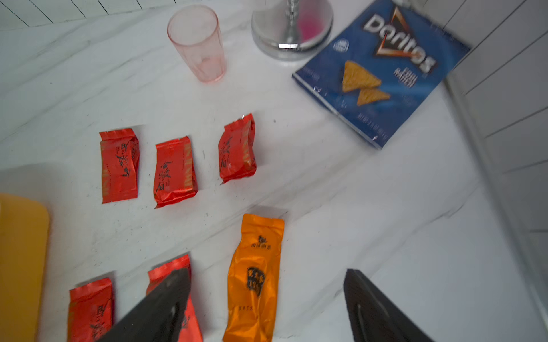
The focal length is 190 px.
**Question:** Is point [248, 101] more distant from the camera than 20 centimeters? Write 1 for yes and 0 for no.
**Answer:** 1

